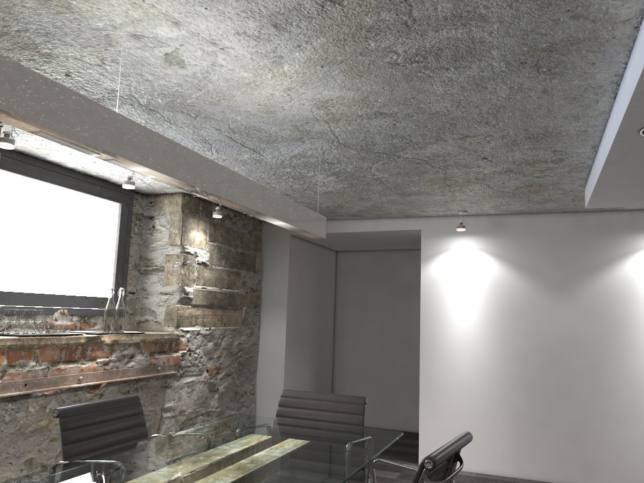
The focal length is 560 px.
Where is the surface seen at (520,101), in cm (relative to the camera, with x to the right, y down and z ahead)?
(83, -59, 233)

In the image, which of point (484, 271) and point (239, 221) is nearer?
point (484, 271)

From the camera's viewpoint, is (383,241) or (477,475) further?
(383,241)

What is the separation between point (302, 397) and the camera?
292cm

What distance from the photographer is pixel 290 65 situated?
2.07 m

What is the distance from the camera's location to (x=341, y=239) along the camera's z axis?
573 centimetres

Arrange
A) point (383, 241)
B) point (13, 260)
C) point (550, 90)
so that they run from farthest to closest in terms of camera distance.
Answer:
1. point (383, 241)
2. point (13, 260)
3. point (550, 90)

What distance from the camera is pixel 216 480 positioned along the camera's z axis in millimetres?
1749

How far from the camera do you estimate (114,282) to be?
4110 mm

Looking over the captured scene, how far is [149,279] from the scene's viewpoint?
14.2ft

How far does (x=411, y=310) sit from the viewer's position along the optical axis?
6.32m

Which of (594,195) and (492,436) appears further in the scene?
(492,436)

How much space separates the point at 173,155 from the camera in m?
1.68

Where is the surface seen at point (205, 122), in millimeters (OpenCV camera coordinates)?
(-567, -582, 2723)

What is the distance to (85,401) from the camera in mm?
3342

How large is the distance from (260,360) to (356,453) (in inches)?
131

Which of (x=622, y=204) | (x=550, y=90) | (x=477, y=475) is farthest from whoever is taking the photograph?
(x=477, y=475)

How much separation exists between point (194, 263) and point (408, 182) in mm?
1819

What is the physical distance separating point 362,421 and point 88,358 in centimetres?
173

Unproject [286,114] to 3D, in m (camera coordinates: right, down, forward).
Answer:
(-0.16, -0.59, 2.58)

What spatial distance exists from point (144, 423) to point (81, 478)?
2.85 feet

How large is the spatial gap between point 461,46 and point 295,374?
422 cm

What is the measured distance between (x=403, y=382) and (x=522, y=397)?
188 centimetres
